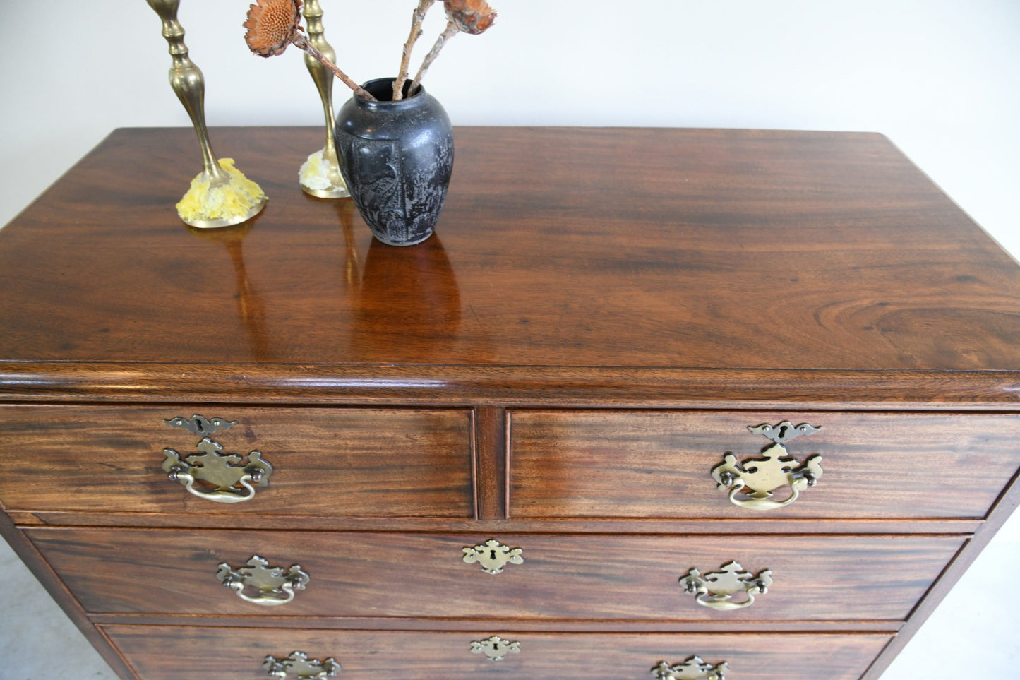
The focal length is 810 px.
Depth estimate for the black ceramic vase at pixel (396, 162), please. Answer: 85.9 cm
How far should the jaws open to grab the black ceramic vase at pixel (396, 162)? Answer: 12.0 cm
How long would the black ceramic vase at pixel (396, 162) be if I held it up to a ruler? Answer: 18.0 cm
